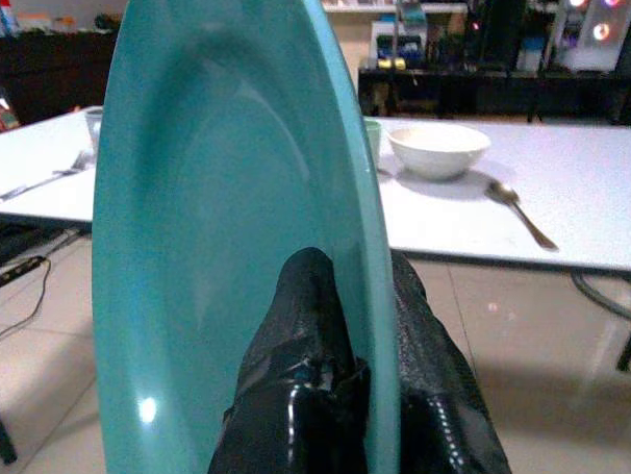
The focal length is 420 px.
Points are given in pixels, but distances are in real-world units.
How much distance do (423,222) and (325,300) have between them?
45.4 cm

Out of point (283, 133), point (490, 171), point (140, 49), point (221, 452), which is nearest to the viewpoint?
point (221, 452)

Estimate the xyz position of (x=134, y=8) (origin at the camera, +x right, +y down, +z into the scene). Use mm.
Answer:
(-60, -76, 138)

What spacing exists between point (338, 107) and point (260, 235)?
67mm

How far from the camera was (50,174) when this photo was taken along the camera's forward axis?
67.2cm

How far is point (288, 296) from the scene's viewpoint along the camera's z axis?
74 mm

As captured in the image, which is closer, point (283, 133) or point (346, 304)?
point (346, 304)

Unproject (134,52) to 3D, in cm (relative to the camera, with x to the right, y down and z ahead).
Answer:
(-6.5, -6.6, 14.9)

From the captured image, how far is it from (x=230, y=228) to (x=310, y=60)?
7.6cm

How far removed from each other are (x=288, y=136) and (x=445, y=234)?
0.41 meters

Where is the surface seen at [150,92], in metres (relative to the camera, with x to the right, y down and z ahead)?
(-0.061, -0.054, 0.155)

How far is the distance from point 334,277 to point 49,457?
117.0cm

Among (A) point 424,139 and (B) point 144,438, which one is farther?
(A) point 424,139

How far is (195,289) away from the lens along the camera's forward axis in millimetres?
167

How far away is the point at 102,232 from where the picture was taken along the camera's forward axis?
0.620ft

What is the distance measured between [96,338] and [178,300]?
0.167 ft

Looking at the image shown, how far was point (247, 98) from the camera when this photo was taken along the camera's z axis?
11.9 centimetres

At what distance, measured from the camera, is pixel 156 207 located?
0.18m

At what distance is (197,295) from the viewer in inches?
6.54

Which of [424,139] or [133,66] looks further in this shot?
[424,139]

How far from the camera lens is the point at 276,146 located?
0.11 metres

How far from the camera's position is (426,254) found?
465 mm

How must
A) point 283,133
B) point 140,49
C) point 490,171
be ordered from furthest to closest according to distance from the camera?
1. point 490,171
2. point 140,49
3. point 283,133
